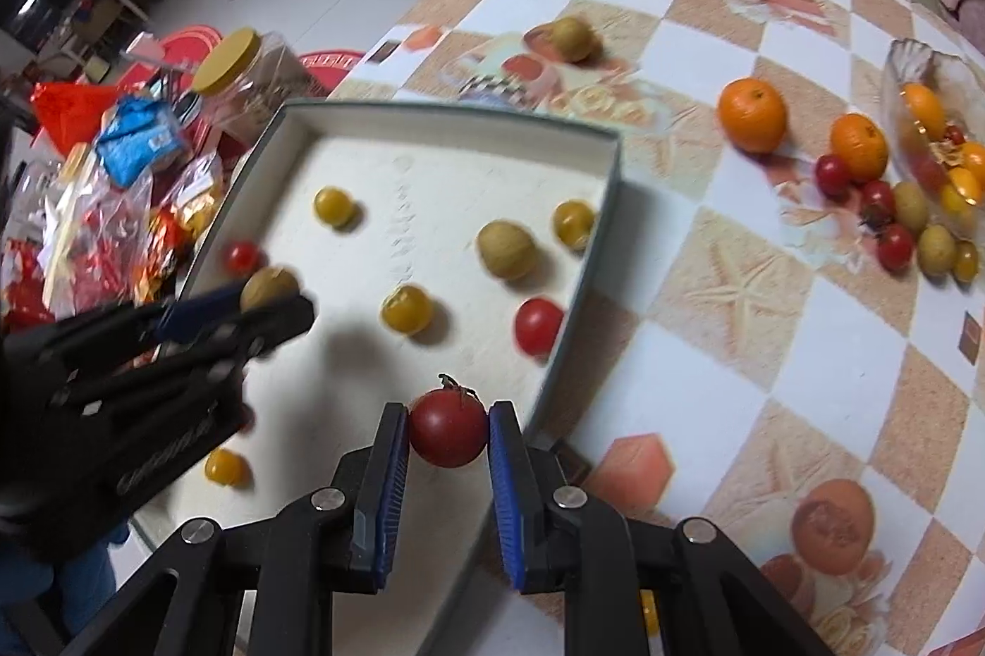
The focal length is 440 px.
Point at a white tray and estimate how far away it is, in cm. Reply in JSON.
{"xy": [430, 171], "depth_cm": 22.7}
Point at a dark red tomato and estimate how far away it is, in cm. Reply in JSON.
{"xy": [540, 318], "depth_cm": 16.6}
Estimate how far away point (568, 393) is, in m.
0.174
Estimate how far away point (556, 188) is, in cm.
20.0
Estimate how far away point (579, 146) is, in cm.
18.3
